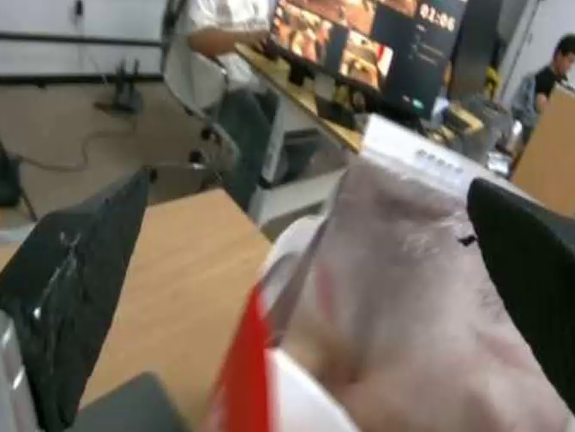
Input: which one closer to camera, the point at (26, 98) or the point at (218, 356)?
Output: point at (218, 356)
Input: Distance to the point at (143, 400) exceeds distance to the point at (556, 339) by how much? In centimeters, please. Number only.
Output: 41.4
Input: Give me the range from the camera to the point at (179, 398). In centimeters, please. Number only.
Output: 53.1
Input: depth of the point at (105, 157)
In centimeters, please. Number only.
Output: 241.3
